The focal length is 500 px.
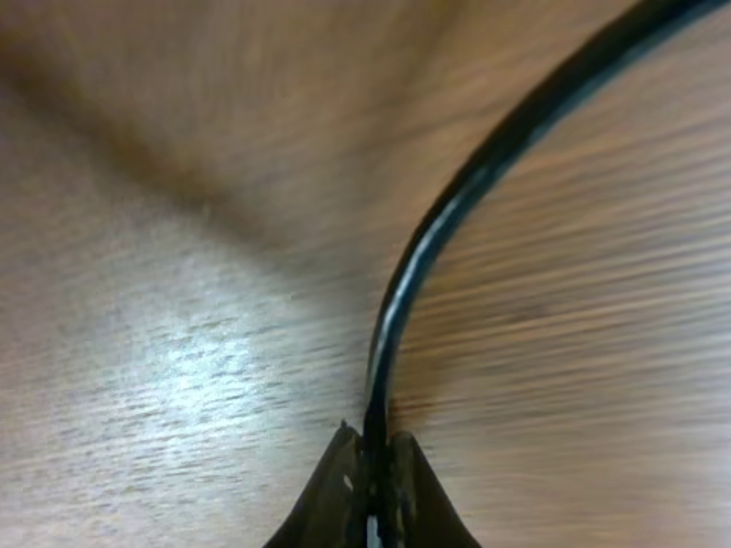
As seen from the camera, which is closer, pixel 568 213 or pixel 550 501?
pixel 568 213

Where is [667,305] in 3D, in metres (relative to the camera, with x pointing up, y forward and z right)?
(-0.005, 0.074, 0.047)

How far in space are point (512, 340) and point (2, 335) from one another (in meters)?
0.11

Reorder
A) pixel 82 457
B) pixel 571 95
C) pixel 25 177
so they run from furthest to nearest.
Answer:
pixel 82 457
pixel 25 177
pixel 571 95

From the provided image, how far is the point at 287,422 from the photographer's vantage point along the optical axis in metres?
0.11

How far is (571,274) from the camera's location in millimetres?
75

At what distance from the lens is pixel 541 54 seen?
0.201ft

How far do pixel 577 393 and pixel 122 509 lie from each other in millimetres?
124

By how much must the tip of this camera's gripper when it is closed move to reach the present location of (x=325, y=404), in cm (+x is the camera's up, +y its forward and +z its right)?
(0.8, 0.6, -1.1)

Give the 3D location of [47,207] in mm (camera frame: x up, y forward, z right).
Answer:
(12, 90, -57)

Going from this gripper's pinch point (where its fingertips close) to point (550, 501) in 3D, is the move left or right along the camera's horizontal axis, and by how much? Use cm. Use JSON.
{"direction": "right", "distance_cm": 3.5}

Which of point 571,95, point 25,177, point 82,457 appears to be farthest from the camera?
point 82,457

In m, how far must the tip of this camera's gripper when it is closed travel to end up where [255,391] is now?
0.03

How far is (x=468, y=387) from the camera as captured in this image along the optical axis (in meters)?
0.09

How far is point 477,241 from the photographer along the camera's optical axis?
0.08 m

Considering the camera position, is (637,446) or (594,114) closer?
(594,114)

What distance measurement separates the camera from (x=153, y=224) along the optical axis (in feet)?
0.29

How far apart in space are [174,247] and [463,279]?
0.05 metres

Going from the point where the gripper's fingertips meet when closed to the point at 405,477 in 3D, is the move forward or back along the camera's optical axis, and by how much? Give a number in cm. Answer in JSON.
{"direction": "back", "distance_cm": 2.3}

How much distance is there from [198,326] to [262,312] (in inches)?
0.58

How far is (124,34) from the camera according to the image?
0.07 meters

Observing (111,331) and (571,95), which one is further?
(111,331)

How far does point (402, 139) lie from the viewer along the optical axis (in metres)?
0.07

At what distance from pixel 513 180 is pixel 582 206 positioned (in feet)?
0.04

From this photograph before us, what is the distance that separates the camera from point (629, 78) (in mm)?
60

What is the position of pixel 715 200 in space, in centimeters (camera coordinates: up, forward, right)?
(1.0, 6.5, 4.8)

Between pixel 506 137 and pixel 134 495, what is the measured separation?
0.423ft
